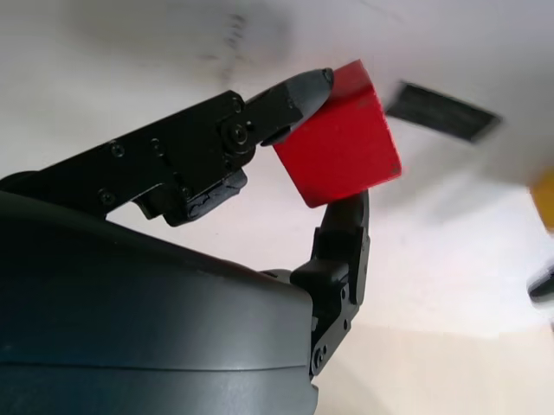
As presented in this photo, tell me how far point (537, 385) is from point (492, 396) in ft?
0.582

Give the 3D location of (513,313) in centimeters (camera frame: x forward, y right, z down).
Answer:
(66.3, 45.2, 20.7)

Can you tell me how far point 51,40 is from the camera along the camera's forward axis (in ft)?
0.572

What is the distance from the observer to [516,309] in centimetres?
63.9

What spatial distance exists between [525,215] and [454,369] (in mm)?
782

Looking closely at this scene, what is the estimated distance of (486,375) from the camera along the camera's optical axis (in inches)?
38.01

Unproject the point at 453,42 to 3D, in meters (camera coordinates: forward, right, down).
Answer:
(0.179, 0.090, -0.088)

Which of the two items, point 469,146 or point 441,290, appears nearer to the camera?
point 469,146

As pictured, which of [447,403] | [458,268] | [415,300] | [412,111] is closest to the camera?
[412,111]

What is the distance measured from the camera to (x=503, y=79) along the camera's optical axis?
0.651 ft

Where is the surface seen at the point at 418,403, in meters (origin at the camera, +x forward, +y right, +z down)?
(0.873, 0.348, 0.505)

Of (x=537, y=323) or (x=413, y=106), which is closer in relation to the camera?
(x=413, y=106)

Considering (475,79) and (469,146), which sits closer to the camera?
(475,79)

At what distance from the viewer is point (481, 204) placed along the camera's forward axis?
321 millimetres

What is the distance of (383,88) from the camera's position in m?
0.201

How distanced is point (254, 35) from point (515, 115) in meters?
0.178

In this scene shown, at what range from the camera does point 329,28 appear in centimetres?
17.0

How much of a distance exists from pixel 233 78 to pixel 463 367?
3.487ft

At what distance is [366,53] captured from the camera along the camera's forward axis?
0.182m

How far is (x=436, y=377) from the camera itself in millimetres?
911

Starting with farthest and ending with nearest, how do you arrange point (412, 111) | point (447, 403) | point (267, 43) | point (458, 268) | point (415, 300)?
point (447, 403), point (415, 300), point (458, 268), point (412, 111), point (267, 43)

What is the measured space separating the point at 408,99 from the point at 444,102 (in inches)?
0.96

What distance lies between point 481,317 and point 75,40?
792 mm
